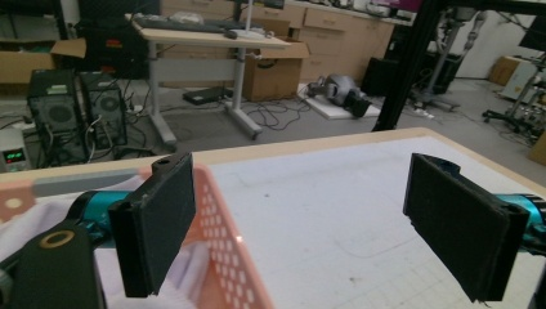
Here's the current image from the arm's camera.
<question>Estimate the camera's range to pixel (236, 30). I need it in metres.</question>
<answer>About 1.641 metres.</answer>
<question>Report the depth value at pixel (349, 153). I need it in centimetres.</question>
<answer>About 54.7 centimetres.</answer>
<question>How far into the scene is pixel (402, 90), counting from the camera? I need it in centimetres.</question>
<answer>About 141.8 centimetres.</answer>
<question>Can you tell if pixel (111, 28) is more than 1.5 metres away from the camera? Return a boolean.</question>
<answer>True</answer>
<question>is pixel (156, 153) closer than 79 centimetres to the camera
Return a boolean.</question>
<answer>False</answer>
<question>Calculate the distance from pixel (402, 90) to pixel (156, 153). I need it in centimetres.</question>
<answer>About 134.3 centimetres.</answer>
